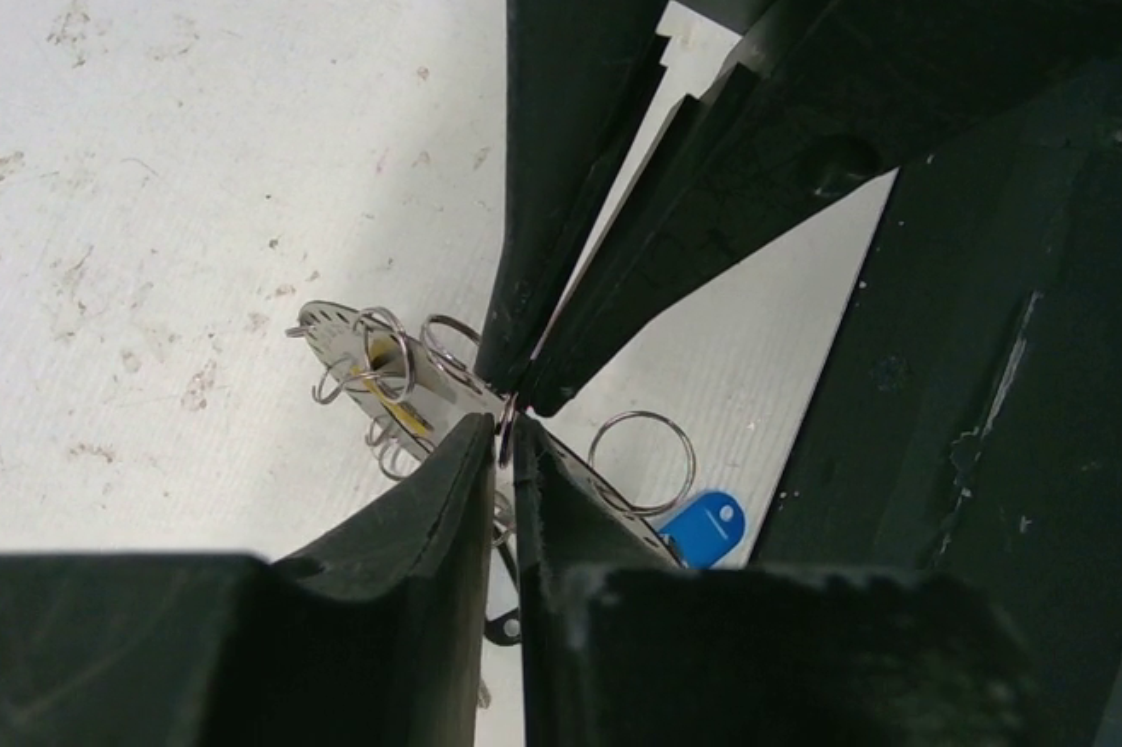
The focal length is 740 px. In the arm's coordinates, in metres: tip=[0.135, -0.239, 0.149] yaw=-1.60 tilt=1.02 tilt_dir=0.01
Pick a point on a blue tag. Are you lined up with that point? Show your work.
Blue tag: pixel (706, 526)
Spot straight below the gripper: (539, 439)
Error right in the picture ≈ 0.063 m
Error up in the picture ≈ -0.032 m
Picture right, in the arm's axes = (cos(yaw), sin(yaw)) = (cos(-1.60), sin(-1.60)) = (-0.029, -1.000)
Picture up, in the arm's axes = (-sin(yaw), cos(yaw)) = (1.000, -0.029)
Move = error right · picture right + error up · picture up = 0.063 · (-0.029, -1.000) + (-0.032) · (1.000, -0.029) = (-0.034, -0.062) m
Target = tip + move = (0.135, -0.239) + (-0.034, -0.062) = (0.101, -0.301) m
Length of the move = √((-0.034)² + (-0.062)²) = 0.071 m
Lined up (within 0.02 m)? 0.071 ≥ 0.02, so no
